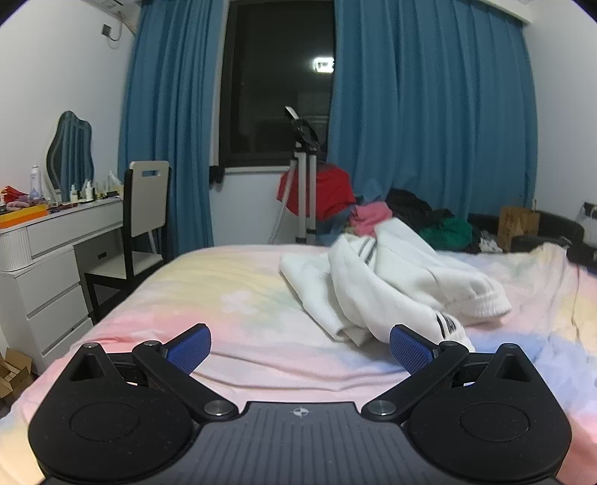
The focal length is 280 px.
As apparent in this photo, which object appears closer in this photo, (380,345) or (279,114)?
(380,345)

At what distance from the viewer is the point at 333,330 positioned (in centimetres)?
42.3

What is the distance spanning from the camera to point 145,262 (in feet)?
4.839

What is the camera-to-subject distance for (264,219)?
1.980 meters

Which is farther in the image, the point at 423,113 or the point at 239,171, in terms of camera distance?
the point at 239,171

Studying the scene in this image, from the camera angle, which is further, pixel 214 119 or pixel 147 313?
pixel 214 119

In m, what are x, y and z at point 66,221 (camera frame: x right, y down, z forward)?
(-1.088, -0.177, 0.928)

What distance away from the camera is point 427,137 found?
154.6 cm

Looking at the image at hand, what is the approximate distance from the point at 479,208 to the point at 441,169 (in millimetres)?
374

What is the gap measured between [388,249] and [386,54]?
1.704 metres

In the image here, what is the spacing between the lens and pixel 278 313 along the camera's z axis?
0.493 metres

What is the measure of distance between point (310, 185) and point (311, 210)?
0.140 m

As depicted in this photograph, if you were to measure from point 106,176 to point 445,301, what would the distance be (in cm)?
240.9

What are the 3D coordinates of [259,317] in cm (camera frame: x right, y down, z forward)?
(-7.3, 10.0, 47.5)

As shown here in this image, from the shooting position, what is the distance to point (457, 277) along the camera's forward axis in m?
0.404

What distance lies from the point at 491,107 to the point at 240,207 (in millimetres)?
1965

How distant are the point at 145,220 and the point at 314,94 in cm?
140.5

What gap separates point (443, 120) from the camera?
1481 millimetres

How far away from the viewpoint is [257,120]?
1.877 metres

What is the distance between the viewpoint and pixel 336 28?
142.2 centimetres

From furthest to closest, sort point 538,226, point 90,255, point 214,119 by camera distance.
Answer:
point 214,119
point 90,255
point 538,226

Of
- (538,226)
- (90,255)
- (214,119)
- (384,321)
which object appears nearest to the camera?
(384,321)

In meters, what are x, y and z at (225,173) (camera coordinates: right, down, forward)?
(-0.567, -0.641, 1.930)
